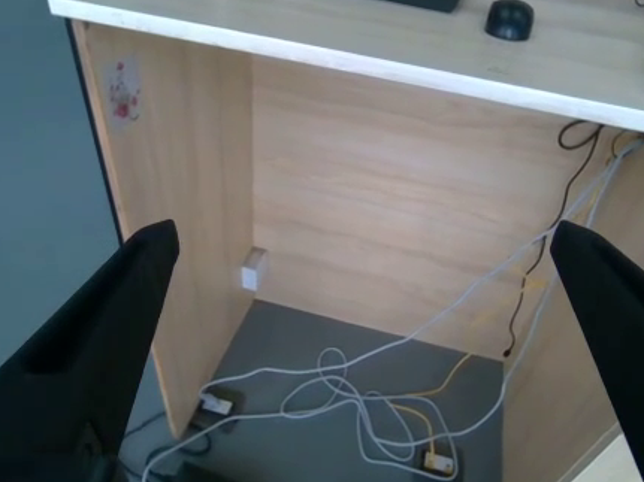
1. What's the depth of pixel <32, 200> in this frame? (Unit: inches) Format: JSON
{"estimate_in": 61.8}
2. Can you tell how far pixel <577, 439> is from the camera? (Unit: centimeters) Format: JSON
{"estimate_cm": 76.9}
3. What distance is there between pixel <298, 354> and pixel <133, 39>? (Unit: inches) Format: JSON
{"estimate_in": 34.3}
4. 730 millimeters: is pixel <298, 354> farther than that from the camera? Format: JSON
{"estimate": true}
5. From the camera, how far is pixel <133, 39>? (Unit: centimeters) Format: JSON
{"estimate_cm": 57.1}
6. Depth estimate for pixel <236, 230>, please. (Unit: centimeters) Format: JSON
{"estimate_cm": 108.8}
